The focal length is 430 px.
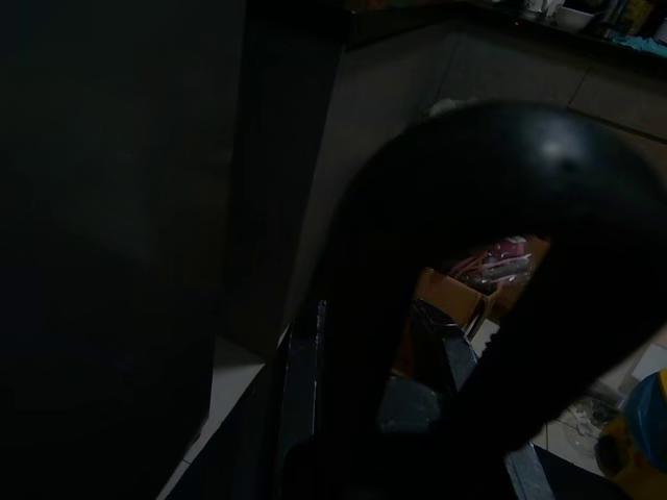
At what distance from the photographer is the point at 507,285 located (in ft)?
3.144

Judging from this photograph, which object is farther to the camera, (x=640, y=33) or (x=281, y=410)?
(x=640, y=33)

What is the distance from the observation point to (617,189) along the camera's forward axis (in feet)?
0.143

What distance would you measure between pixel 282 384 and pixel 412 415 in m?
0.024

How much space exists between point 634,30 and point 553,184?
1980mm

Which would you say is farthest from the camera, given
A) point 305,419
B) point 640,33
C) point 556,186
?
point 640,33

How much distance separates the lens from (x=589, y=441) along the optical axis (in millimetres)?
1028

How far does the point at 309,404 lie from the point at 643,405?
1.121 metres

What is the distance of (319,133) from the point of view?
2.216ft

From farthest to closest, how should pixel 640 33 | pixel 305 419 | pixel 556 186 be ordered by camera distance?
pixel 640 33
pixel 305 419
pixel 556 186

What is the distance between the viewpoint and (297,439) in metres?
0.066

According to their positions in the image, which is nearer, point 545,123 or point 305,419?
point 545,123

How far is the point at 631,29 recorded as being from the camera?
60.26 inches

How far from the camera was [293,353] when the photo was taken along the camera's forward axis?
79 mm

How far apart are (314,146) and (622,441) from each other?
0.949m

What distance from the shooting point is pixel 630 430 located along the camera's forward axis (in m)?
0.922

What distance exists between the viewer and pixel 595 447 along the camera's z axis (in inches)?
40.04

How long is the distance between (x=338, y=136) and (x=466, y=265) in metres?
0.444

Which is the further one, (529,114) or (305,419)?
(305,419)

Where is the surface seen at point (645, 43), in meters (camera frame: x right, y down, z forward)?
(1.013, -0.671, 1.395)

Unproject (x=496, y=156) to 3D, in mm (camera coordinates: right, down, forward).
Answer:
(17, -10, 44)

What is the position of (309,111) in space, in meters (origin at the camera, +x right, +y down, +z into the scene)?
(-0.041, -0.211, 0.660)
